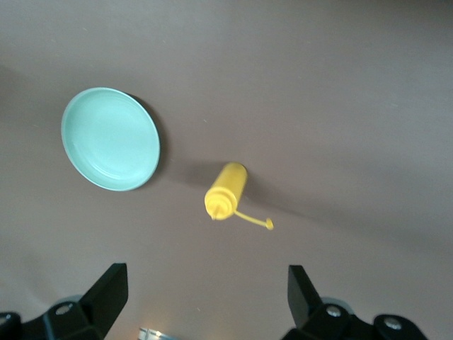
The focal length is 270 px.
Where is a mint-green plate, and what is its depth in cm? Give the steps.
Pixel: (109, 132)
Edges: (71, 100), (149, 178)
Apparent size = sqrt((149 - 71)^2 + (178 - 100)^2) = 110 px
Physical size: about 20.1 cm
Depth = focal length * physical size / apparent size = 270 * 20.1 / 110 = 49.3 cm
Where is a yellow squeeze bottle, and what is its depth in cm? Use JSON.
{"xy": [222, 198], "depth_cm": 37.8}
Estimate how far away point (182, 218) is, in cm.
57.2
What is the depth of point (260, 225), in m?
0.55
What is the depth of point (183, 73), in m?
0.48
